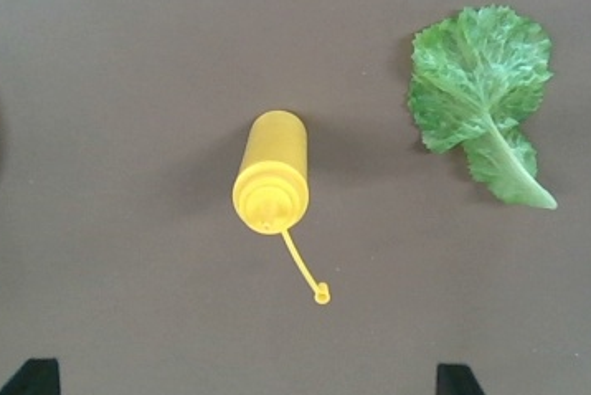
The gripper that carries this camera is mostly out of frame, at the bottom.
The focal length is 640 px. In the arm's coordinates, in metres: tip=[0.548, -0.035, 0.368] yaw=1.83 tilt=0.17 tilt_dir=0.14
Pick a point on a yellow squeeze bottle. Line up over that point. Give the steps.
Yellow squeeze bottle: at (271, 195)
Where the gripper would land: (287, 90)
Error right in the image: about -0.007 m
Error up in the image: about -0.034 m
Image right, in the arm's axes = (cos(yaw), sin(yaw)) = (cos(1.83), sin(1.83)) = (-0.256, 0.967)
Image up, in the arm's axes = (-sin(yaw), cos(yaw)) = (-0.967, -0.256)
Move = error right * image right + error up * image up = -0.007 * (-0.256, 0.967) + (-0.034) * (-0.967, -0.256) = (0.035, 0.002) m
New position = tip + move = (0.548, -0.035) + (0.035, 0.002) = (0.583, -0.033) m
Distance to move = sqrt(0.035^2 + 0.002^2) = 0.035 m
Lined up before the move (within 0.02 m)? 0.035 >= 0.02, so no
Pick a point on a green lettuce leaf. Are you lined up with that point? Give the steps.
Green lettuce leaf: at (481, 60)
Where the gripper would land: (287, 90)
Error right in the image: about 0.150 m
Error up in the image: about 0.026 m
Image right, in the arm's axes = (cos(yaw), sin(yaw)) = (cos(1.83), sin(1.83)) = (-0.256, 0.967)
Image up, in the arm's axes = (-sin(yaw), cos(yaw)) = (-0.967, -0.256)
Move = error right * image right + error up * image up = 0.150 * (-0.256, 0.967) + 0.026 * (-0.967, -0.256) = (-0.064, 0.138) m
New position = tip + move = (0.548, -0.035) + (-0.064, 0.138) = (0.484, 0.103) m
Distance to move = sqrt((-0.064)^2 + 0.138^2) = 0.152 m
Lined up (within 0.02 m)? 0.152 >= 0.02, so no
